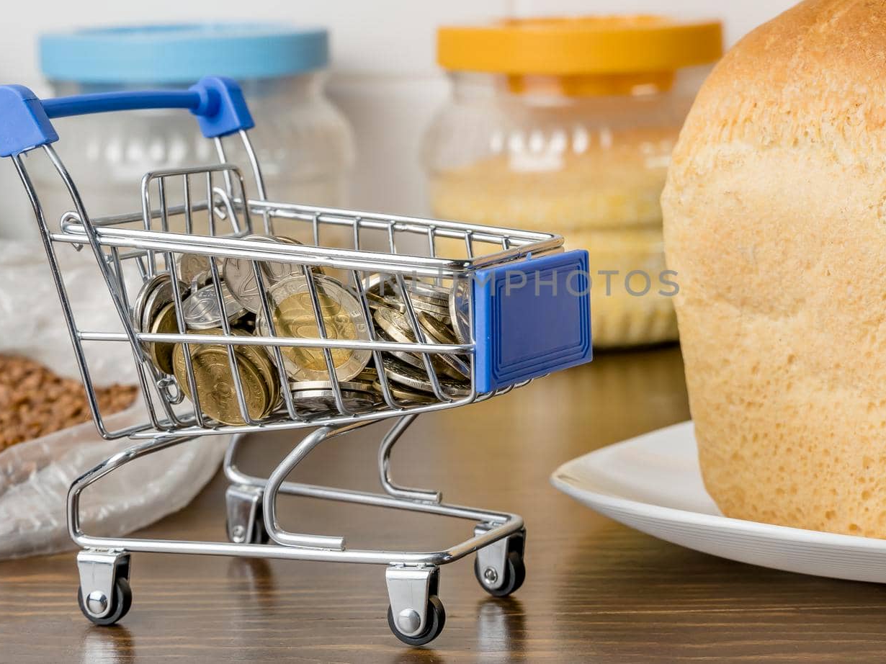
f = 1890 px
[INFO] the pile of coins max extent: 81 millimeters
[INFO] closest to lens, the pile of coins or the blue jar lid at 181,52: The pile of coins
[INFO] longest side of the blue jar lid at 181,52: 99 millimeters
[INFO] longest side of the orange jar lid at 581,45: 96 millimeters
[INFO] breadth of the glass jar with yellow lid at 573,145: 112 millimeters
